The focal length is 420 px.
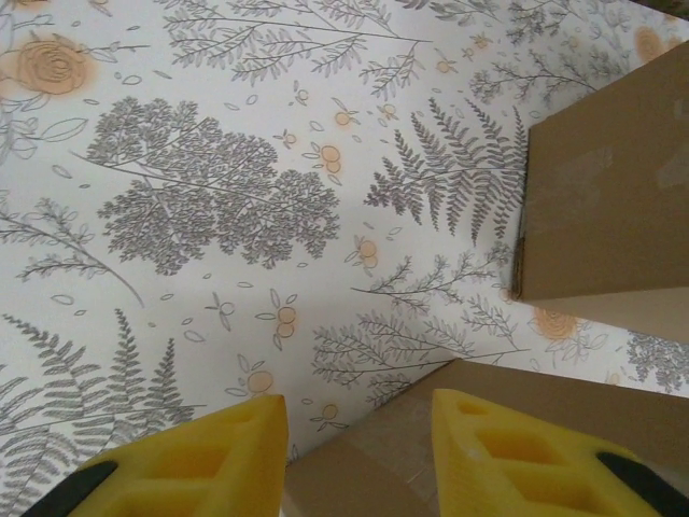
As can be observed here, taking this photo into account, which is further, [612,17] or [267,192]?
[612,17]

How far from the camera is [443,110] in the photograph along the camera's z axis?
282 mm

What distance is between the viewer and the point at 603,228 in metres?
0.232

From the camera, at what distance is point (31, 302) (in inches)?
7.33

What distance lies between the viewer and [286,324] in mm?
228

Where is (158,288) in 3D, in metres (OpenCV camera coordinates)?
(-0.093, 0.014, 0.206)

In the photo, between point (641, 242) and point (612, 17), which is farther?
point (612, 17)

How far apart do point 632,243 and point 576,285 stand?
0.038 metres

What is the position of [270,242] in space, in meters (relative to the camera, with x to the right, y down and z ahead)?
(-0.042, -0.009, 0.229)

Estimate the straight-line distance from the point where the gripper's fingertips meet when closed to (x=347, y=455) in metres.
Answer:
0.122

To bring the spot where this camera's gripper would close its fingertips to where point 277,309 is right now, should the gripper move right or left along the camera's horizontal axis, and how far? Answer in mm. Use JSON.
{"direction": "left", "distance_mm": 40}

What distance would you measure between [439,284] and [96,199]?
19.7 centimetres

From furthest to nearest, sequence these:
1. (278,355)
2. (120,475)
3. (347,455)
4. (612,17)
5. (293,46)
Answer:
(612,17)
(293,46)
(278,355)
(347,455)
(120,475)

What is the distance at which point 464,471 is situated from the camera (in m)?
0.066

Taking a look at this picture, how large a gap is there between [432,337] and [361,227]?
0.082 meters

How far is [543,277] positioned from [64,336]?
0.265m

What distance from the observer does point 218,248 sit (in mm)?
219

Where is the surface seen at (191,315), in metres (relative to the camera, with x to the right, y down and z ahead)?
(-0.079, 0.028, 0.210)

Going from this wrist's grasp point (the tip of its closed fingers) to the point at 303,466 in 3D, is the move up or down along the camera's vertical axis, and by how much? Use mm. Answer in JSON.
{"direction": "down", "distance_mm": 71}

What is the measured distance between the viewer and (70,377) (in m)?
0.189

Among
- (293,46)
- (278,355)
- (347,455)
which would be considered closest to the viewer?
(347,455)

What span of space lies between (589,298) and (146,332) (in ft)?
0.779

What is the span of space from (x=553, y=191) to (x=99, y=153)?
26.5cm

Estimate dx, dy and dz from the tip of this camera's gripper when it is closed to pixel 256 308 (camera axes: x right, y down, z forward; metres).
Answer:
(-0.050, -0.008, 0.129)

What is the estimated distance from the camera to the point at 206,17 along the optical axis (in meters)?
0.228

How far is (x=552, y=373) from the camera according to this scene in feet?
0.969

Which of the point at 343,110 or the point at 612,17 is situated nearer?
the point at 343,110
